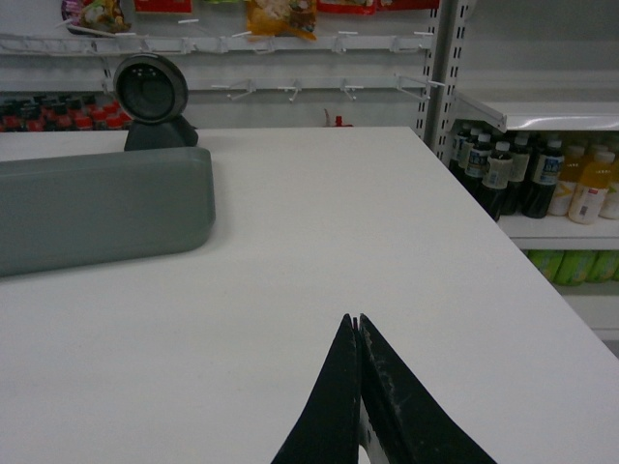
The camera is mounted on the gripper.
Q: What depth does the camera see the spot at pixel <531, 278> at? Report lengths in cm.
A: Approximately 30.8 cm.
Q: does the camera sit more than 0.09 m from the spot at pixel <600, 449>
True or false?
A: true
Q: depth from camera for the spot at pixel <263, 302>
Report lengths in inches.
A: 11.3 in from the camera.
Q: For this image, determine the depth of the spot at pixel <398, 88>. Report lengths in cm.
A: About 108.3 cm from the camera.
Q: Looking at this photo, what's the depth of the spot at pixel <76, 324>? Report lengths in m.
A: Roughly 0.268 m.
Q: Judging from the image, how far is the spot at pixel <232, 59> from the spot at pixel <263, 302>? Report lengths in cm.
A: The distance is about 95.9 cm.
